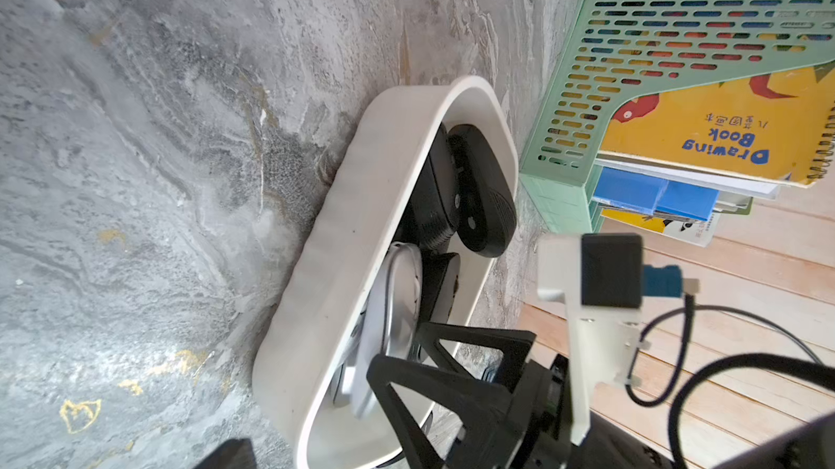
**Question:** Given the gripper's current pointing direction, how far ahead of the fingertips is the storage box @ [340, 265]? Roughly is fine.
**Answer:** 10 cm forward.

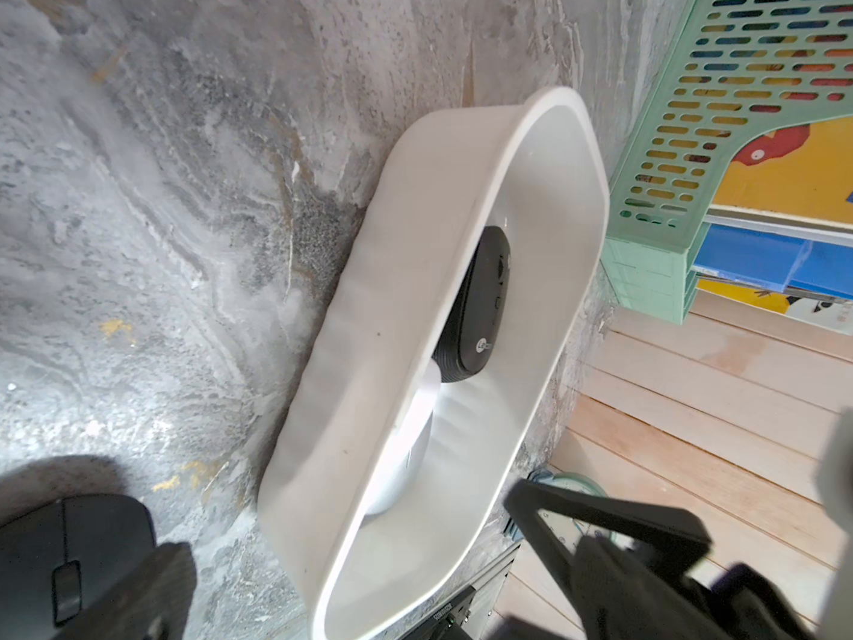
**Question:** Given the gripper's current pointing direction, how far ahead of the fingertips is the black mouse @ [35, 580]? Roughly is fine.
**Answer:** 1 cm forward.

